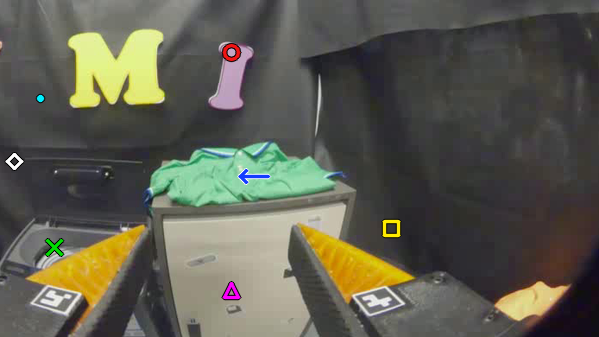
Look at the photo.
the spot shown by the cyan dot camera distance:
0.639 m
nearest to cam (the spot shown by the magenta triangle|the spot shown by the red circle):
the spot shown by the magenta triangle
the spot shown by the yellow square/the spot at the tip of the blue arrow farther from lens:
the spot shown by the yellow square
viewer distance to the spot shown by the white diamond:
0.651 m
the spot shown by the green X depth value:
0.534 m
